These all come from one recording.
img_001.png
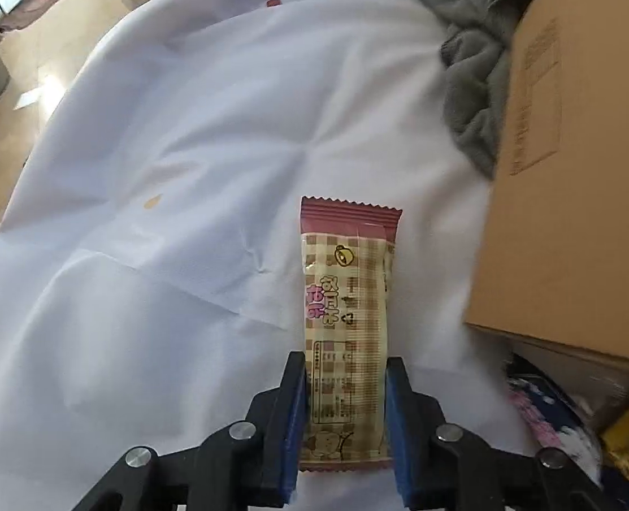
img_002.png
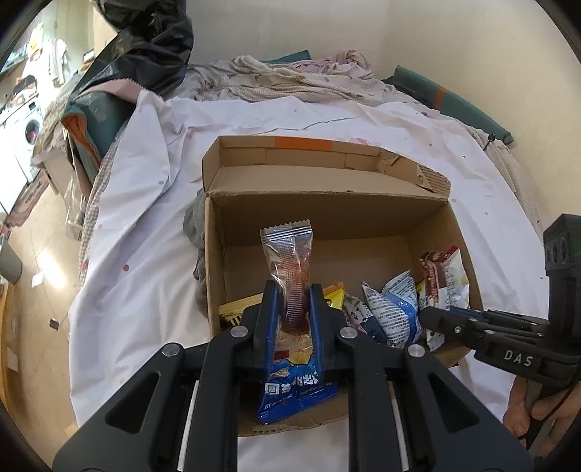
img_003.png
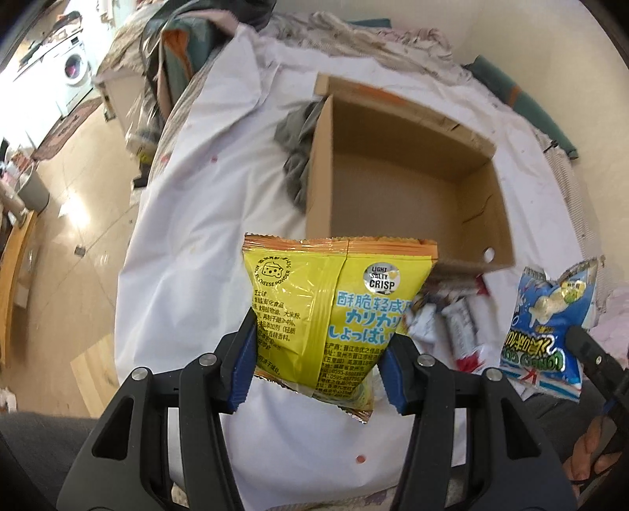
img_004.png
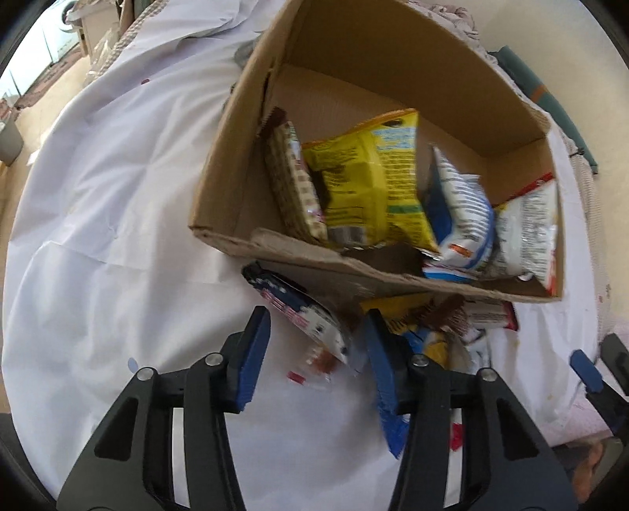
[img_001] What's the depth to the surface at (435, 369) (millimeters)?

Roughly 122 millimeters.

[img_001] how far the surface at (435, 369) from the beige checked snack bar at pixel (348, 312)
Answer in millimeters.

Roughly 43 millimeters in a straight line.

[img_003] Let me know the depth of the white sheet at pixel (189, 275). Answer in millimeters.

I'd estimate 255 millimeters.

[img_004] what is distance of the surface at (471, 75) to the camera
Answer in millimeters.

The surface at (471, 75) sits about 131 millimeters away.

